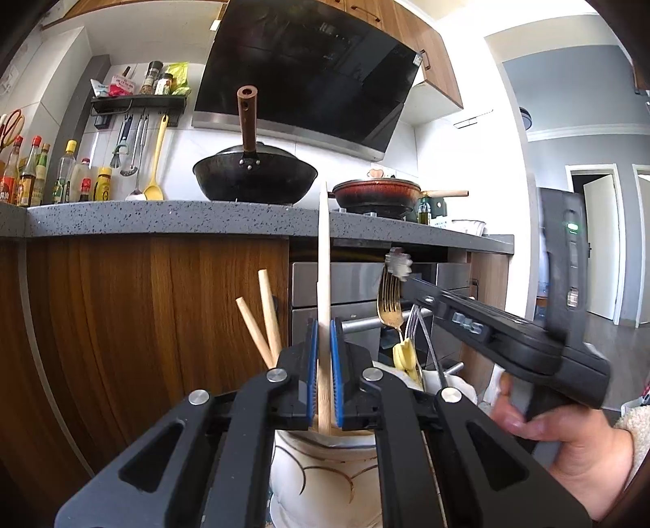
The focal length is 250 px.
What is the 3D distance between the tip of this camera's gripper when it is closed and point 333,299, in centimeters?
31.5

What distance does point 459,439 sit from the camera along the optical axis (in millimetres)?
49

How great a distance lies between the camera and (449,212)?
1.19 m

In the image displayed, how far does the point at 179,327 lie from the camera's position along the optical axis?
0.32 meters

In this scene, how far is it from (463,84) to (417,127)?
1.437ft

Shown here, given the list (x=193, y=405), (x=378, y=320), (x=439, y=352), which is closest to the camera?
(x=193, y=405)

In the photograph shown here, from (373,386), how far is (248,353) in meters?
0.34

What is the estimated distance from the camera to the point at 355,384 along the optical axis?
0.08 metres

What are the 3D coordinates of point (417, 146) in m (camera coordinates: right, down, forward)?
(0.594, -0.748, 1.343)

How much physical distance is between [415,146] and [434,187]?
0.32m

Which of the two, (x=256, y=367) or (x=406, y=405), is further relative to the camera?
(x=256, y=367)

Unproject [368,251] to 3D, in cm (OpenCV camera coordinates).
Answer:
(11.7, -3.8, 62.4)

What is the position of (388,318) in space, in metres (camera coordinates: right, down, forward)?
(0.064, 0.049, 0.228)

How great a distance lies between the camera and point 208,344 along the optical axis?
0.34 meters

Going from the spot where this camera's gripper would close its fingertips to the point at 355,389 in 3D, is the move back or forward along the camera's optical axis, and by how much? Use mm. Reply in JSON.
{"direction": "back", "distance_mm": 53}

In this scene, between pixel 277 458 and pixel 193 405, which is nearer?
pixel 193 405

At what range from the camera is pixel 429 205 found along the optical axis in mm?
1066

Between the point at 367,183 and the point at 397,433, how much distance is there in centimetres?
77.5

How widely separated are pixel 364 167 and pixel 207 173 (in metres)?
0.84

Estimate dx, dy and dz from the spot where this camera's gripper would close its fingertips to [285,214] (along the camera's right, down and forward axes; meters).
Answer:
(-0.053, -0.111, 0.227)

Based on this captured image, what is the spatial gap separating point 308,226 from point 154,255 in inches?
9.19

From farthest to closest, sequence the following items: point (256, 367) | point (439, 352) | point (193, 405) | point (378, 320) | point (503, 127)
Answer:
point (503, 127), point (439, 352), point (378, 320), point (256, 367), point (193, 405)

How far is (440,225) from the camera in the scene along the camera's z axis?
86.8cm

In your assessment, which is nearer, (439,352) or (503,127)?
(439,352)

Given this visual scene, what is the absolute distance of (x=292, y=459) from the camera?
0.307 ft

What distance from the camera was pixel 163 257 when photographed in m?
0.30

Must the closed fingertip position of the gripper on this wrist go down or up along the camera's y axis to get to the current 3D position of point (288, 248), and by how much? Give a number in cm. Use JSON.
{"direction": "up", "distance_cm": 6.4}
